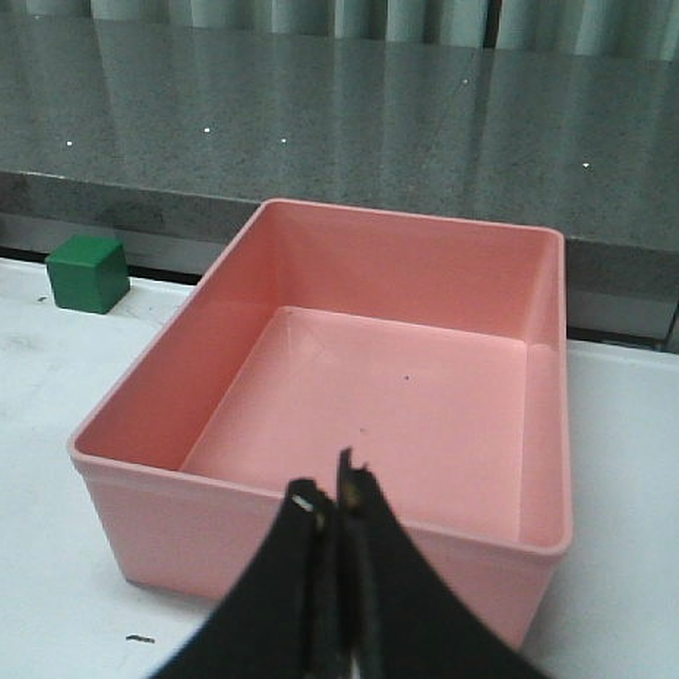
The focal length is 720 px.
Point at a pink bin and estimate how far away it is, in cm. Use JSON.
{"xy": [398, 337], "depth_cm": 60.7}
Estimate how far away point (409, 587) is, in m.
0.08
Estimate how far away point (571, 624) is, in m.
0.39
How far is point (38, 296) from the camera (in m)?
0.66
